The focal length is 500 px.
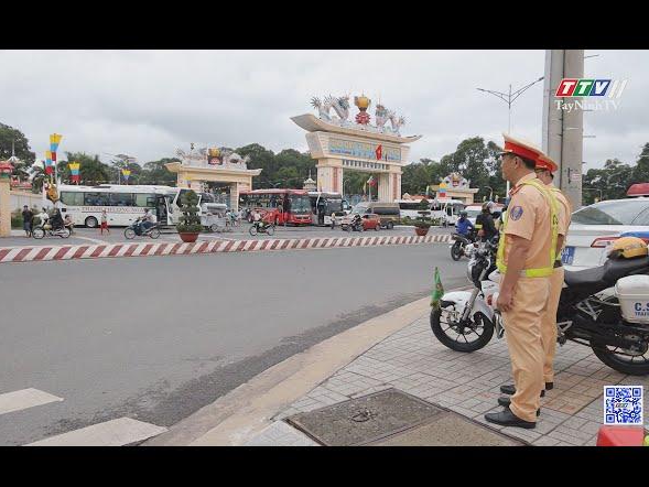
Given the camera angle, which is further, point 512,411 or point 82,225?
point 82,225

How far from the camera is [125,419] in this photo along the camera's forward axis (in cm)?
363

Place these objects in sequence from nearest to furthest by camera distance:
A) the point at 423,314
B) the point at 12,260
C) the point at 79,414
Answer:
1. the point at 79,414
2. the point at 423,314
3. the point at 12,260

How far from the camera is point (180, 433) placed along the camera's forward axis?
11.1 ft

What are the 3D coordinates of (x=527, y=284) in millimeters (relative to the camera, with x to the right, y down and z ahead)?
(1306, 266, 3249)

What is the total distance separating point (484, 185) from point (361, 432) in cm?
7376

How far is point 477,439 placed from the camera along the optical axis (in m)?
3.14

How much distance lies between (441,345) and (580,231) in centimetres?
227

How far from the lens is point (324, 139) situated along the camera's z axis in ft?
136

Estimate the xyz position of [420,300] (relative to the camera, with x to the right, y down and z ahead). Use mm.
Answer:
(1574, 932, 8246)

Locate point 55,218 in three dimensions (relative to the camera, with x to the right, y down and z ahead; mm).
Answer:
(-12053, -1113, 22184)

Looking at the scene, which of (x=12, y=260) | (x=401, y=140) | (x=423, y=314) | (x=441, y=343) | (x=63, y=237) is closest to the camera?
(x=441, y=343)

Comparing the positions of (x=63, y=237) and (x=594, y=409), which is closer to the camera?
(x=594, y=409)

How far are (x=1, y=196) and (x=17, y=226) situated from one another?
580 centimetres

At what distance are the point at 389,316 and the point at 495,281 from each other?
2491 millimetres

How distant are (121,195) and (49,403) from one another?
29407 mm

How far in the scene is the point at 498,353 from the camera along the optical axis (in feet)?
17.0

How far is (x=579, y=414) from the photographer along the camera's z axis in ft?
11.7

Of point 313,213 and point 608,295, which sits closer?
point 608,295

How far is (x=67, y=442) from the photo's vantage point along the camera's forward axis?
3.24 metres

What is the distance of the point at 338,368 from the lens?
4.62 m

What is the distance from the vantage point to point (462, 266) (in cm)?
1392

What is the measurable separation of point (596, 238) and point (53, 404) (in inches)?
230
